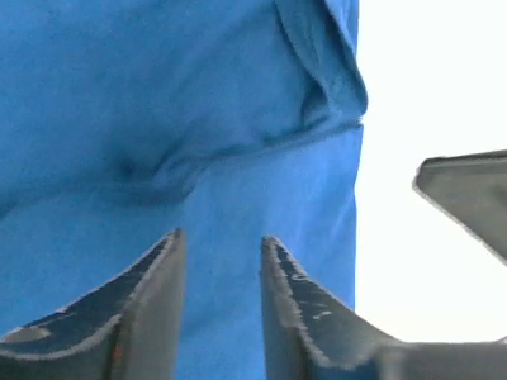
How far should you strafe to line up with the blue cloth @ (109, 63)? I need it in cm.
5 centimeters to the left
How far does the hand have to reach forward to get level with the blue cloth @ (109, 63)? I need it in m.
0.09 meters
